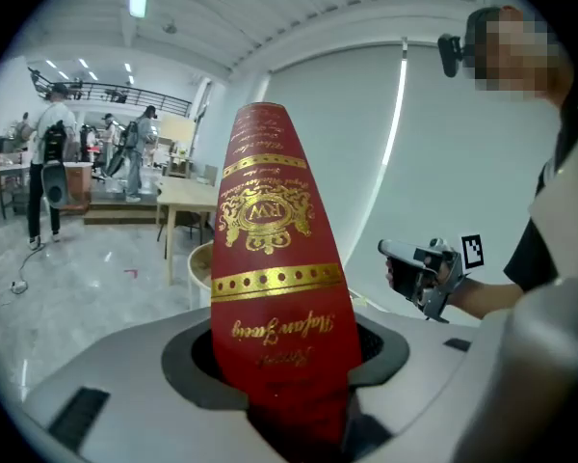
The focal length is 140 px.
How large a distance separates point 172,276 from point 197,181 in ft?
4.369

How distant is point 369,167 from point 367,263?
2.137 feet

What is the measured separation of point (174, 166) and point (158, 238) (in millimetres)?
1909

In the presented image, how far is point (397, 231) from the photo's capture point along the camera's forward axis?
2.526 ft

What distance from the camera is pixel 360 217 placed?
0.957m

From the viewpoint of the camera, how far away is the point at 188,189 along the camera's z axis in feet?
4.119

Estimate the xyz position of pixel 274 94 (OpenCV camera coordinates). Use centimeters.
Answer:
(-18.2, -176.1, 144.2)

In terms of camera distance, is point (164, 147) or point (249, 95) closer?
point (249, 95)

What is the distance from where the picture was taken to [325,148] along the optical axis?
42.65 inches

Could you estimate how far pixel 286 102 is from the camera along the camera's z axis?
1.315 m

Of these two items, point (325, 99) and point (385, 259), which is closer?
point (385, 259)

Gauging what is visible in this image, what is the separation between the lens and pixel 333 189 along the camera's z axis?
107.2 centimetres

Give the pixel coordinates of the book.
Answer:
[274, 299]

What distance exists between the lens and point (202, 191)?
53.48 inches

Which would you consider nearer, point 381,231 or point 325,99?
point 381,231

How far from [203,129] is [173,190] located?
2701 millimetres

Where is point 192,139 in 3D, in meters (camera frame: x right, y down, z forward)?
(-3.148, -3.009, 3.737)

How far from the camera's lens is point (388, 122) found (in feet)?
2.424
